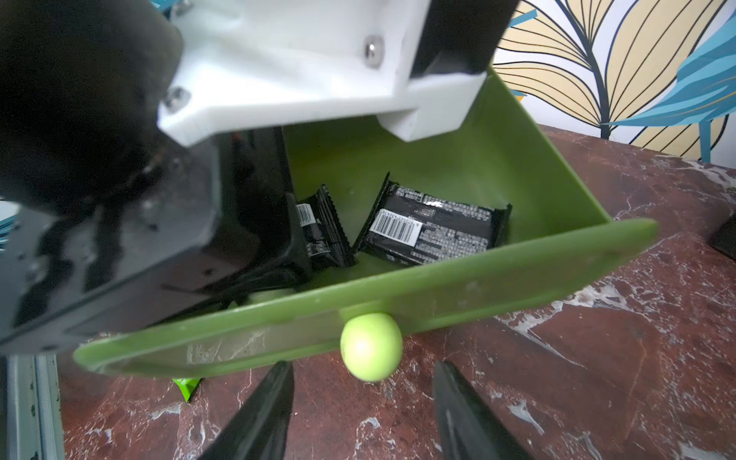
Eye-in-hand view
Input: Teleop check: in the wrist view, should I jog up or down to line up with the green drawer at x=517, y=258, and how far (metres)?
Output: up 0.047
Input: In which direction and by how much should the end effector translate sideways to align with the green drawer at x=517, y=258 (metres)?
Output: right 0.044
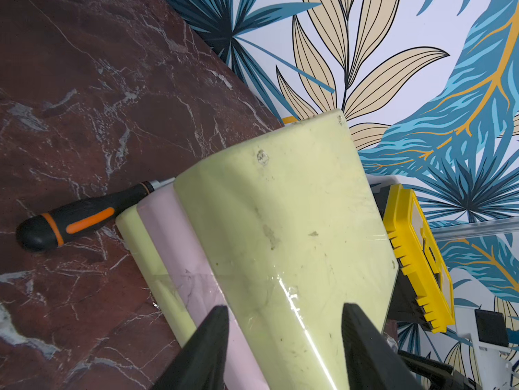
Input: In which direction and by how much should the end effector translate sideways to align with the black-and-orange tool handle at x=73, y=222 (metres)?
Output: left 0.203
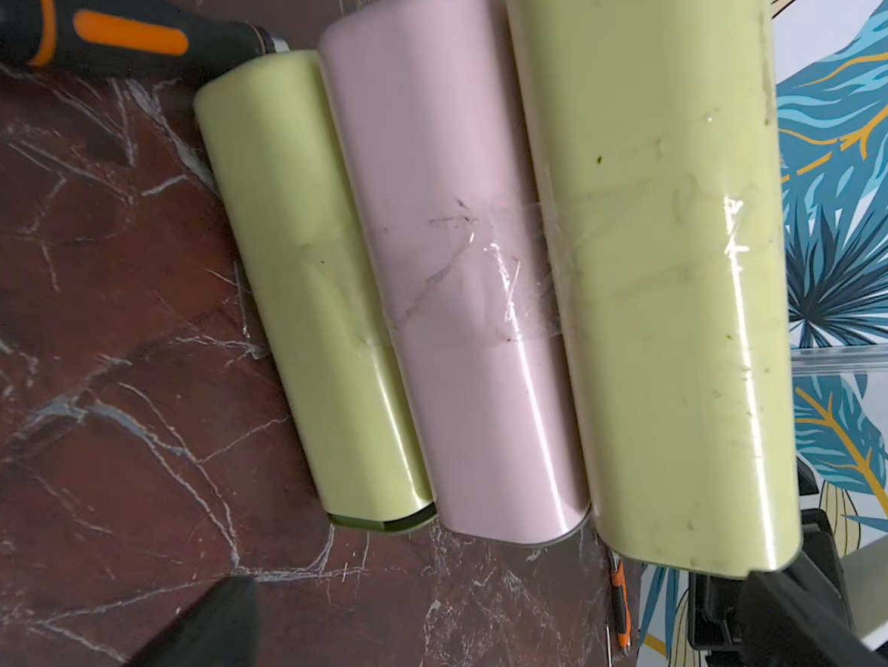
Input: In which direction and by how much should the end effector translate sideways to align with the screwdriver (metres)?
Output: left 0.137
